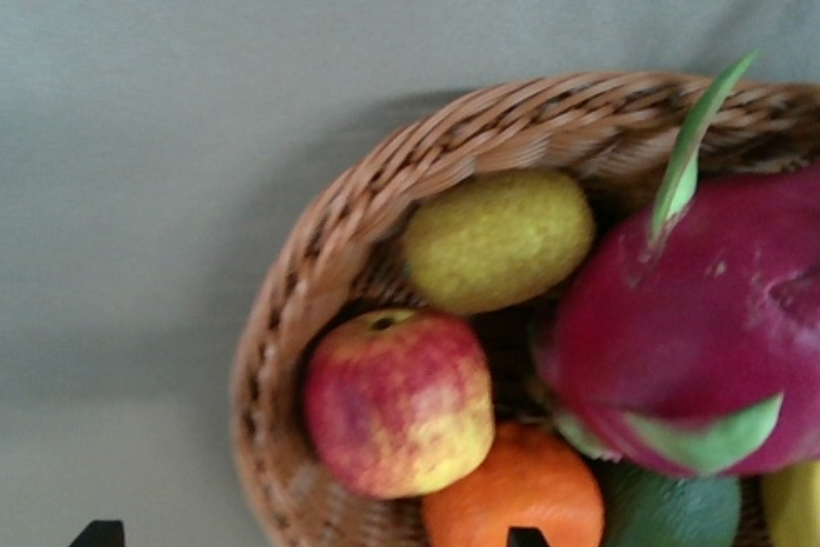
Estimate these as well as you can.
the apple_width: 2.7 inches
